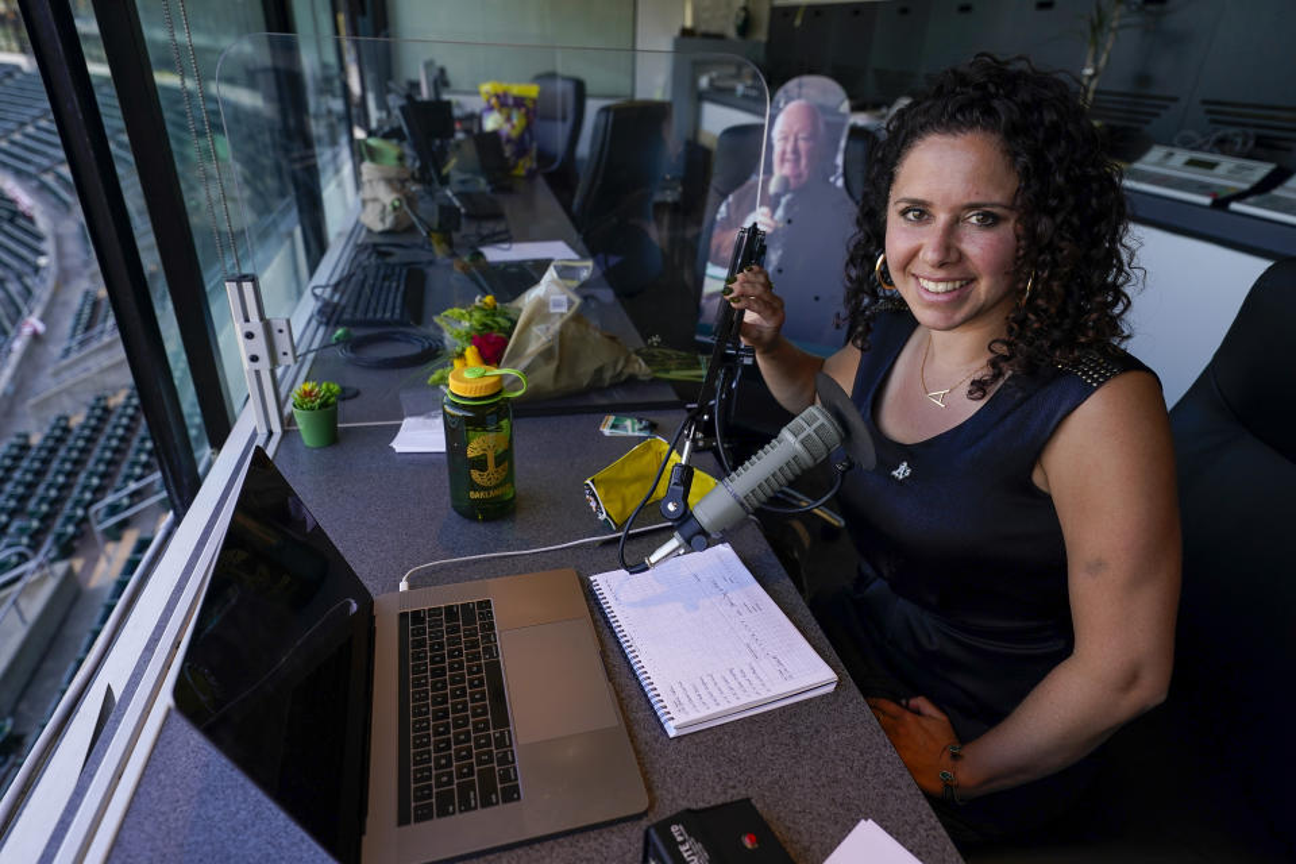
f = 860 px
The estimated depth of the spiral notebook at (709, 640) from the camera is 95.4 cm.
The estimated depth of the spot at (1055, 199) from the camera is 99.9 cm.
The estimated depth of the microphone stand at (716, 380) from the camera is 110.5 cm.
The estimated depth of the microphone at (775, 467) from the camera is 89.2 cm.
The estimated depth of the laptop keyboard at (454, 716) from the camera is 84.5 cm.
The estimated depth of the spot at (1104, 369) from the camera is 100.8 cm.
